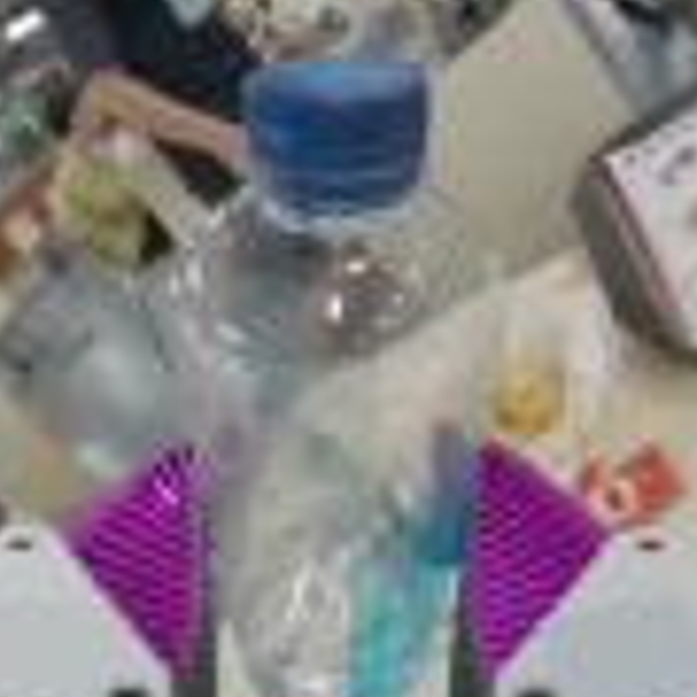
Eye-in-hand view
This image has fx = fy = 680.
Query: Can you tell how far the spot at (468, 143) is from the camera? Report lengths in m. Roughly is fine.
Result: 0.73 m, roughly.
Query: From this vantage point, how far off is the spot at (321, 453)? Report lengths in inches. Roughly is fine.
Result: Close to 4 in.
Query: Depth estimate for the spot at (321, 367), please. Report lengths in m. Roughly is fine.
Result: 0.09 m, roughly.
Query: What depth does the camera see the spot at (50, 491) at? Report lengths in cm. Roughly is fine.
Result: 118 cm.
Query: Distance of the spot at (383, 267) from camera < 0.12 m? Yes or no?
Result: yes
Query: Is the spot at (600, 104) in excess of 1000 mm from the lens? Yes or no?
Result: no
